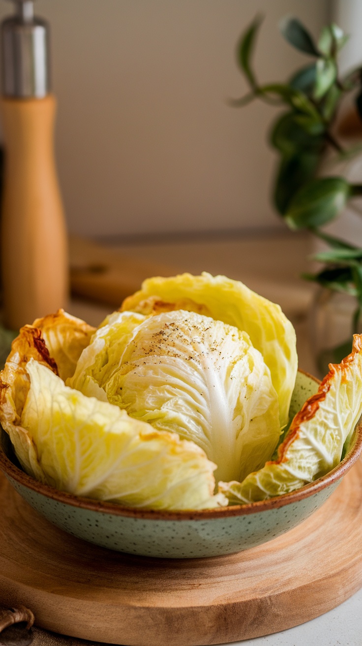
What is the longest dimension of the cabbage leaf located at (111, 451)?
Answer: 5 in
How much distance separates the camera from the yellow-green cabbage located at (188, 383)?
Answer: 26 in
